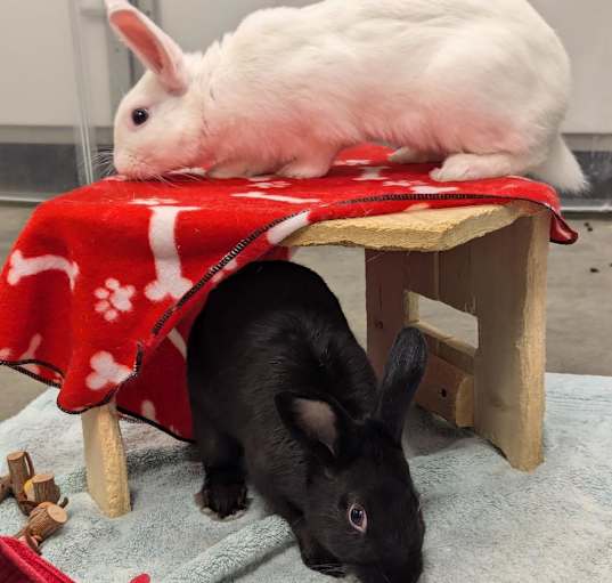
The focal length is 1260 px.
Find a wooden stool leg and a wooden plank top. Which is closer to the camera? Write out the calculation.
Wooden stool leg: at (511, 338), depth ≈ 111.7 cm
Wooden plank top: at (415, 228), depth ≈ 94.0 cm
Depths: 94.0 < 111.7
Closer to the camera: wooden plank top
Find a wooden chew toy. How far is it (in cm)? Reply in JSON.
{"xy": [43, 524], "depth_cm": 104.5}
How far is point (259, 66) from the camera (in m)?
1.090
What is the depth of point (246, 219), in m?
0.969
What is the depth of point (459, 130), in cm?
108.7
